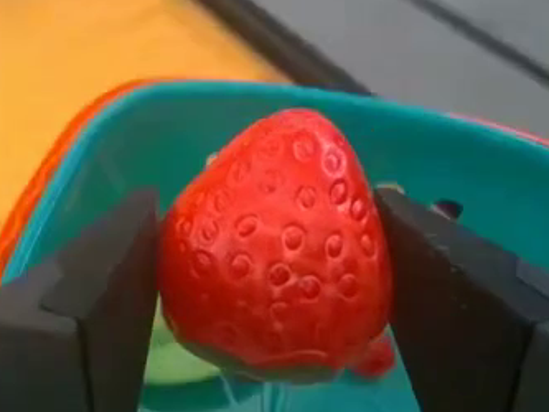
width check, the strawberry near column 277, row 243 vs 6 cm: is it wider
nope

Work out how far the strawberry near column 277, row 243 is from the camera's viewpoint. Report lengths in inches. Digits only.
3.5

